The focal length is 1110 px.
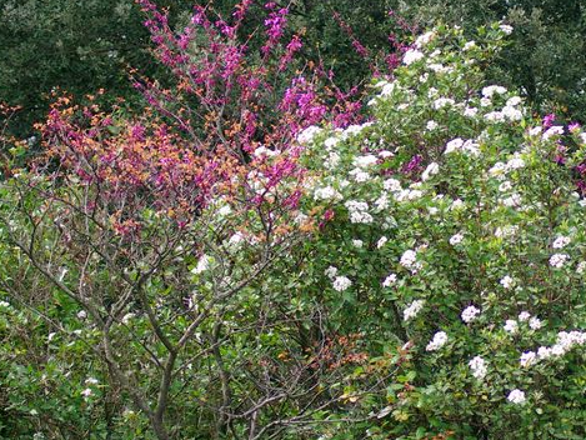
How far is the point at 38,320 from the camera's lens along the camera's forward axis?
590cm

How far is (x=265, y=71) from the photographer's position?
29.3 ft

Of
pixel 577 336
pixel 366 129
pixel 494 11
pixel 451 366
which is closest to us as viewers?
pixel 577 336

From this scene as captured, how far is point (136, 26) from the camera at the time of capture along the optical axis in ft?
43.5

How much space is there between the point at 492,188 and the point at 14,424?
2.66 meters

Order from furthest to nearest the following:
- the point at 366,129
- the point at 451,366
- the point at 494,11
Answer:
the point at 494,11, the point at 366,129, the point at 451,366

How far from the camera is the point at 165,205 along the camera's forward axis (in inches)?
214

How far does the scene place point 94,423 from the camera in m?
5.55

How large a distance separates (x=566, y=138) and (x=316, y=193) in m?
6.81

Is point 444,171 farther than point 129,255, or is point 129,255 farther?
point 444,171

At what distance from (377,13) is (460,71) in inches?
230

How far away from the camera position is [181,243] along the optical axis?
5.67 metres

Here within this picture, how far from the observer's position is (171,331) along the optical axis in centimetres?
594

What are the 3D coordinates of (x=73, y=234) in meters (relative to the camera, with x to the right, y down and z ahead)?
(-0.99, 0.06, 5.15)

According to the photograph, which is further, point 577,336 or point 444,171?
point 444,171

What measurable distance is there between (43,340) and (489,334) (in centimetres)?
242

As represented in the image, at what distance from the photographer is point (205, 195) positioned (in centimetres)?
562

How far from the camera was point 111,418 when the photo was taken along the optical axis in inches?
222

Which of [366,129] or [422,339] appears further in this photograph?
[366,129]

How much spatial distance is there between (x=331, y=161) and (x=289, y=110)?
203 centimetres

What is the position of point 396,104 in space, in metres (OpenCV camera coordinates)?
(0.63, -0.70, 6.68)

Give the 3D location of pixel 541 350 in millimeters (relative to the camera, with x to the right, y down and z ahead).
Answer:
(1048, 552, 4627)

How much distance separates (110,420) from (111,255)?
82cm
